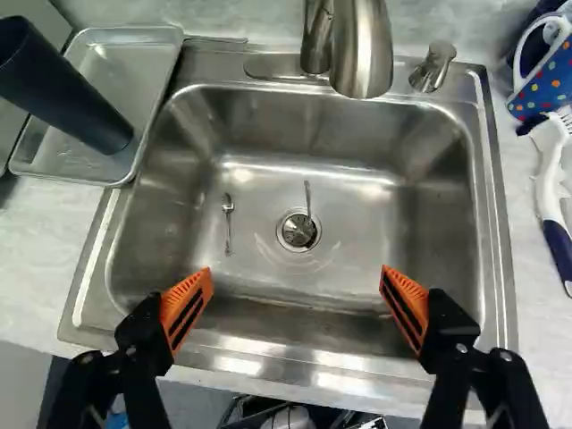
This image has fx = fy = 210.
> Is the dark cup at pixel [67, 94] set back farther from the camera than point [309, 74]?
No
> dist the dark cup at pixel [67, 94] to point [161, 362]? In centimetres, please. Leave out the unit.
34.2
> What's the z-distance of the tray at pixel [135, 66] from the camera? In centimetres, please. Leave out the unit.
40.3
